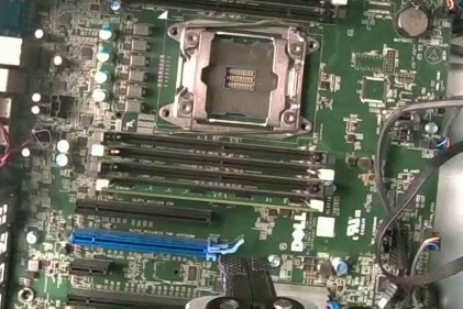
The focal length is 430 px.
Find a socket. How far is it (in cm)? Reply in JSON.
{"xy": [236, 73], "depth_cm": 29.4}
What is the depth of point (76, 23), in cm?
29.7
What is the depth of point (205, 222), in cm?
29.0
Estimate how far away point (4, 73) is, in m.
0.268
